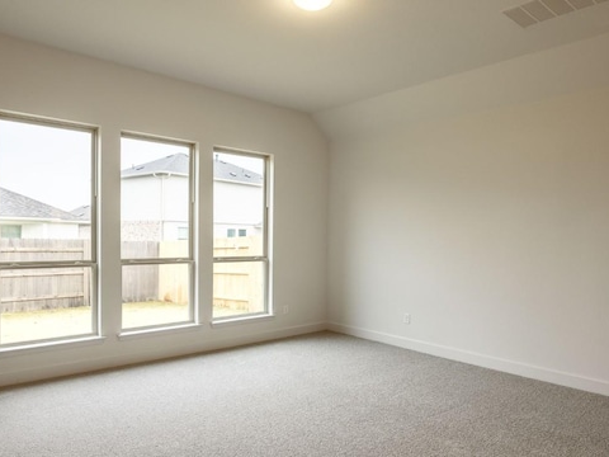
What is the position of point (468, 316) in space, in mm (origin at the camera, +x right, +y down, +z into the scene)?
(1696, 912, 4721)

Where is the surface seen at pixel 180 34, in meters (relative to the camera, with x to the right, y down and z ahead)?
(-0.99, -1.54, 3.60)

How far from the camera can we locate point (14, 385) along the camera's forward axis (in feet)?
12.2

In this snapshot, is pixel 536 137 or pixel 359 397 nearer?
pixel 359 397

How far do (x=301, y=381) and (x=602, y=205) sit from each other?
9.73ft

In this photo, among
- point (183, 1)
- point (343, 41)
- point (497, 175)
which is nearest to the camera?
point (183, 1)

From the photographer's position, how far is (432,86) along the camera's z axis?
4.61 metres

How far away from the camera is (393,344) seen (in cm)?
534

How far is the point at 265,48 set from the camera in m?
3.87

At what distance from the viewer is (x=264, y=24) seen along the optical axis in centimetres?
343

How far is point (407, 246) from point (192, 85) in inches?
118

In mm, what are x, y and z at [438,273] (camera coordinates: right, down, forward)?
(1461, 493, 4987)

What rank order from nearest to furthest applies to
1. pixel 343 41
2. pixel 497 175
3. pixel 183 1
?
pixel 183 1 → pixel 343 41 → pixel 497 175

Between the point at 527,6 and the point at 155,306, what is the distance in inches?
163

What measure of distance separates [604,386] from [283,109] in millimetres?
4327

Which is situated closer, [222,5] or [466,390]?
[222,5]

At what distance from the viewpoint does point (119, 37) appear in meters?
3.68

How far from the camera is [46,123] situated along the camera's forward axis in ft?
13.2

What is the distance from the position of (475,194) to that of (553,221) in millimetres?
802

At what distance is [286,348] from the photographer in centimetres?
509

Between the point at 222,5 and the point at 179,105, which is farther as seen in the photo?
the point at 179,105

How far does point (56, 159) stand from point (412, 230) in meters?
3.74

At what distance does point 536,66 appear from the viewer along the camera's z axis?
393cm
